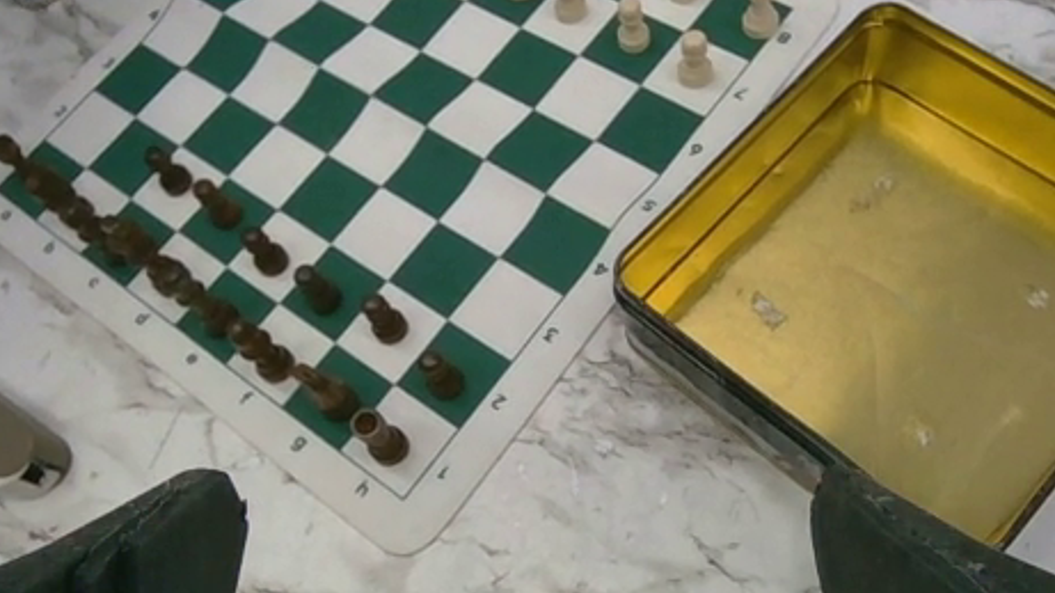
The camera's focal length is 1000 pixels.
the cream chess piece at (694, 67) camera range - 46.5 cm.
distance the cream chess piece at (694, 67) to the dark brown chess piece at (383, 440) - 22.5 cm.
